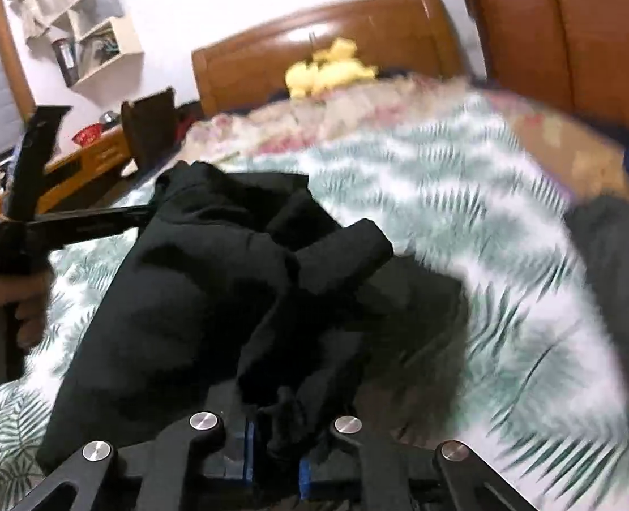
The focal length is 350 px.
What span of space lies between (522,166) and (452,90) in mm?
865

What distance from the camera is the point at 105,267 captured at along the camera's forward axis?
58.3cm

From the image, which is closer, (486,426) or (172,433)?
(172,433)

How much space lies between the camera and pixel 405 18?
1452 millimetres

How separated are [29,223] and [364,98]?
4.476 feet

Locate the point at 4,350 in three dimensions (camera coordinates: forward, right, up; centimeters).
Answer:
(17.6, -22.8, -7.1)

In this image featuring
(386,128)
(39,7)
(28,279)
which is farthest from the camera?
(39,7)

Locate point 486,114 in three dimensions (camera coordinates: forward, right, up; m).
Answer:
(0.645, 0.377, 0.300)

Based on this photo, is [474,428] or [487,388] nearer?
[474,428]

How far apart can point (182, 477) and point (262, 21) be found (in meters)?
2.091

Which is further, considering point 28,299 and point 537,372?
point 537,372

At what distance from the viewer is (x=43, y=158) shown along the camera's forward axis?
0.178 metres

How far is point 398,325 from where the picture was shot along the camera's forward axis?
0.299 m

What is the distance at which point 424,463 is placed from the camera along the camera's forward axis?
7.1 centimetres

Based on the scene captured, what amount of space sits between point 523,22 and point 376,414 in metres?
1.241

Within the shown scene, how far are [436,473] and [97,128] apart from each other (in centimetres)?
225.9

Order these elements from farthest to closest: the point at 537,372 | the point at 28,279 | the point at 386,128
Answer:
the point at 386,128 → the point at 537,372 → the point at 28,279

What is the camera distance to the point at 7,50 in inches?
45.92

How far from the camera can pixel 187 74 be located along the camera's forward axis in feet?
6.039

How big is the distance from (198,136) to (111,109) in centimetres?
105.7

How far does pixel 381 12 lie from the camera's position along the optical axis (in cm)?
146.1

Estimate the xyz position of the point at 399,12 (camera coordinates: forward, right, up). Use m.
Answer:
(1.444, 0.481, 1.243)

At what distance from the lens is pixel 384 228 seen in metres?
0.448
